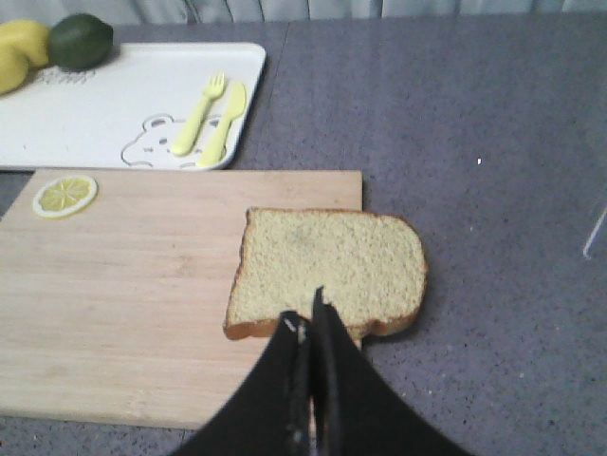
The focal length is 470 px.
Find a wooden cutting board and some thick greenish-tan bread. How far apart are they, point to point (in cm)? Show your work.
Wooden cutting board: pixel (134, 295), depth ≈ 36.5 cm
Thick greenish-tan bread: pixel (327, 267), depth ≈ 34.6 cm
Difference across the image ≈ 15.1 cm
Depth difference = 36.5 − 34.6 = 1.9 cm
Distance = √(difference across the image² + depth difference²) = √(15.1² + 1.9²) = 15.2 cm
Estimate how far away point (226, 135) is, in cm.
51.1
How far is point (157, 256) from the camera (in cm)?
39.0
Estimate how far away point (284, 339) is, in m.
0.096
